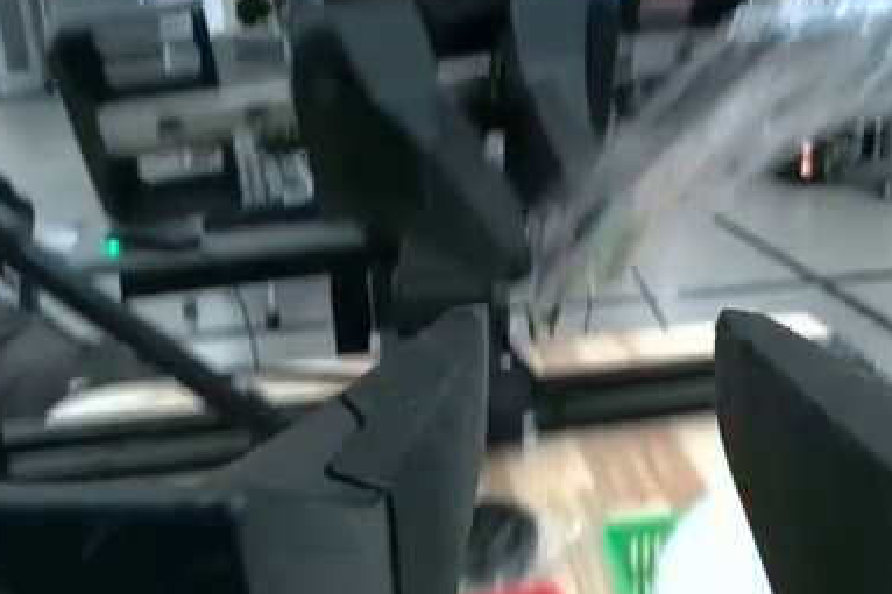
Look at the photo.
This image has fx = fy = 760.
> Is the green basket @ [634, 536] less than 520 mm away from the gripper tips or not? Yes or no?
Yes.
